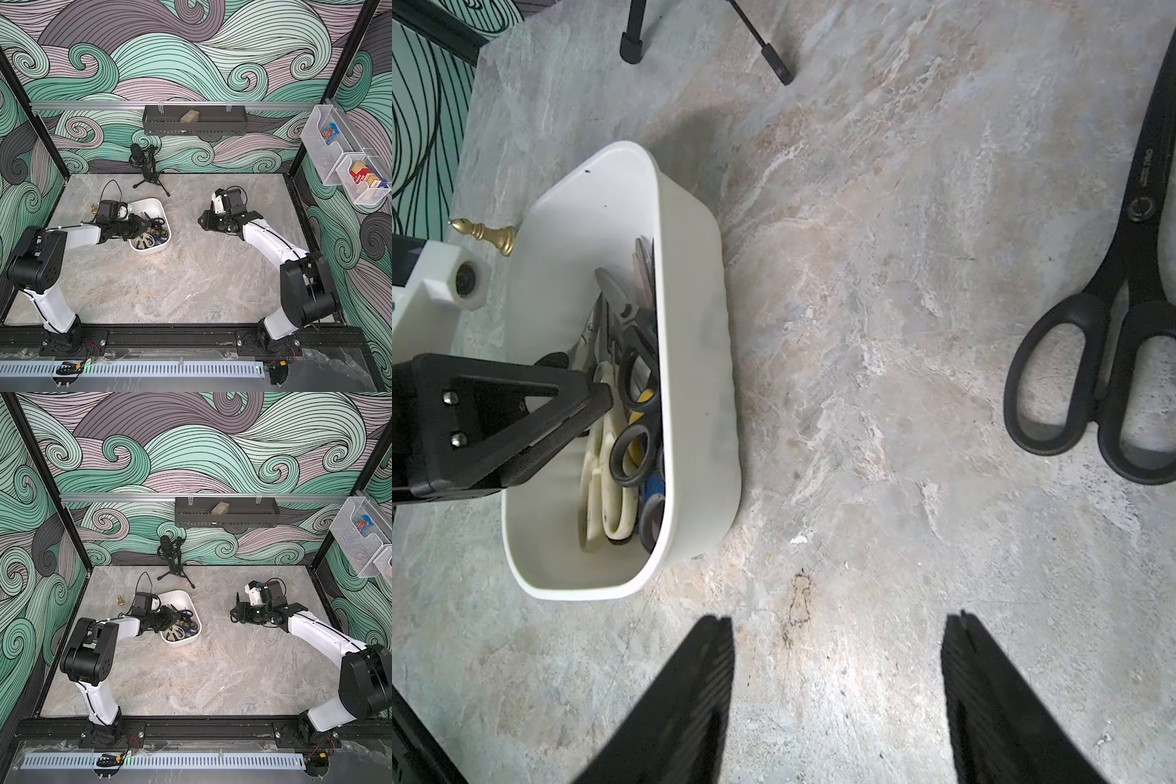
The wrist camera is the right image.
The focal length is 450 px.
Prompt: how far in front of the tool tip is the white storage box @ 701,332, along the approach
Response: 0.180 m

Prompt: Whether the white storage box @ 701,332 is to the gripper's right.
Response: No

